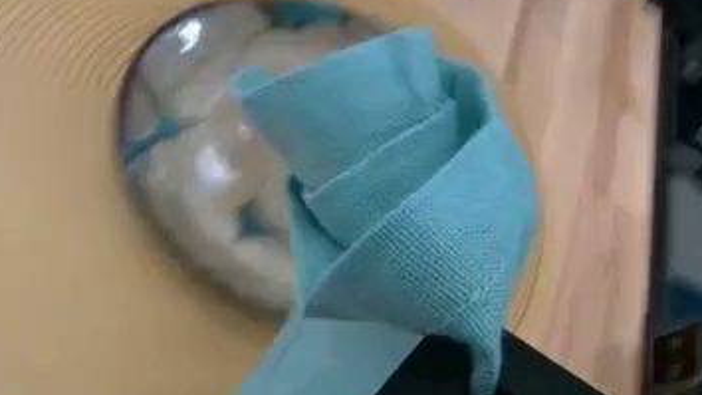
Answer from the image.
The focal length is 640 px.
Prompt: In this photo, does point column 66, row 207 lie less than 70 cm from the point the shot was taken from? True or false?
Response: true

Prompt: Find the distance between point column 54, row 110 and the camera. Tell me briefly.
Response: The camera depth at point column 54, row 110 is 34.1 cm.

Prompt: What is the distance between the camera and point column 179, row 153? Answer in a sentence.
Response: The z-distance from the camera to point column 179, row 153 is 33.7 cm.

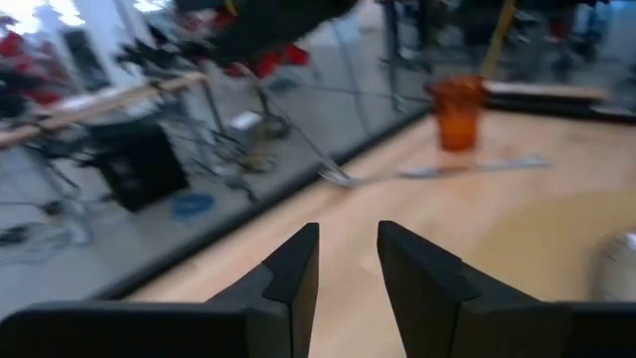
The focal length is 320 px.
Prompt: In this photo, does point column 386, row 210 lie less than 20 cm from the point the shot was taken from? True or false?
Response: false

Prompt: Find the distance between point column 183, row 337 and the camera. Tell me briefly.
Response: The camera depth at point column 183, row 337 is 3.5 cm.

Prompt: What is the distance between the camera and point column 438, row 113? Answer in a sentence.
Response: The z-distance from the camera to point column 438, row 113 is 55.8 cm.

